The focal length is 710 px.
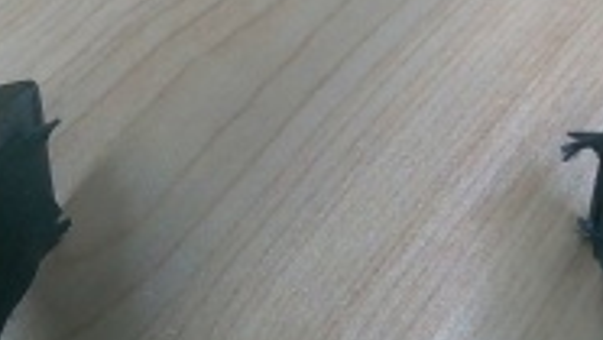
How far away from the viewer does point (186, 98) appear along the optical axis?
114mm

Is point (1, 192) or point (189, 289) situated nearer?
point (1, 192)

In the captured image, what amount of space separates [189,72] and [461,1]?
0.159 ft

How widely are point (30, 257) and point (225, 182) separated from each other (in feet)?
0.10

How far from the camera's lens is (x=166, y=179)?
109 mm

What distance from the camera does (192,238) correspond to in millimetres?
106

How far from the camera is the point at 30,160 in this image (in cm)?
8.7

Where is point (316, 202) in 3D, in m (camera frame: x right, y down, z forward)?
(0.002, 0.005, 0.109)

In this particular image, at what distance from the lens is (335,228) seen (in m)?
0.11

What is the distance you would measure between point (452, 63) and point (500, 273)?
0.04 m

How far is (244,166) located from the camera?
110 millimetres

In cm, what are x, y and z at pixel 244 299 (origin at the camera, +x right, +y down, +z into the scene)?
(-0.8, 1.9, 10.3)

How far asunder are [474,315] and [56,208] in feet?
0.21

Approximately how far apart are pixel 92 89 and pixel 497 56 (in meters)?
0.07

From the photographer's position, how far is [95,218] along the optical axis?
10.6 centimetres

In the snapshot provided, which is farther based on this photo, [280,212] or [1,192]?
[280,212]

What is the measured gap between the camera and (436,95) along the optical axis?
116 millimetres

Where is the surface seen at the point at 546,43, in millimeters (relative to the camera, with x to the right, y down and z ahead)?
(41, -21, 120)

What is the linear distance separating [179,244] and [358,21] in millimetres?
48

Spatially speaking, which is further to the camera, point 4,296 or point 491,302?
point 491,302

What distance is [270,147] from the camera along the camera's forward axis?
0.11m
